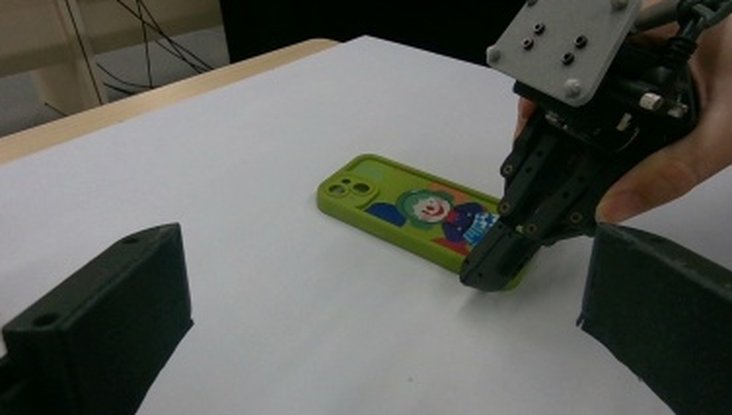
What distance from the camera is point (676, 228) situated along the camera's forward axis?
323mm

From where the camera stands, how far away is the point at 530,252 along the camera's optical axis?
229 millimetres

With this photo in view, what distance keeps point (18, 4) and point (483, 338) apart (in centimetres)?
168.0

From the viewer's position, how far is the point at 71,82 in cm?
155.4

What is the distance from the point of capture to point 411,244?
0.918ft

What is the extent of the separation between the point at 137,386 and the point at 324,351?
0.494 ft

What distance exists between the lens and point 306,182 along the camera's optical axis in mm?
343

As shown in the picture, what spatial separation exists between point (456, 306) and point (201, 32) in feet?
6.664

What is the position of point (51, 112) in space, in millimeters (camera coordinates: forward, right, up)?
(1822, -1403, 426)

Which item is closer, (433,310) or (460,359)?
(460,359)

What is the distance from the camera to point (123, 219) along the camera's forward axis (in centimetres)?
28.9

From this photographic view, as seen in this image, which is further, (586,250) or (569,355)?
(586,250)

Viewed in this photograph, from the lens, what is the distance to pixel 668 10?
16.2cm

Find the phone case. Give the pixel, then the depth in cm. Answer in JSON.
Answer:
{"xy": [398, 209], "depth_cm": 30.0}

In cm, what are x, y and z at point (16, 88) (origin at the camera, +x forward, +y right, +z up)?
(198.0, -169.9, 57.8)

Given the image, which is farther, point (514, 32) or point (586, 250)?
point (586, 250)

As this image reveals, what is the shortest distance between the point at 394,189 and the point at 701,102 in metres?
0.186

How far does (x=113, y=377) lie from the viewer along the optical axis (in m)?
0.066
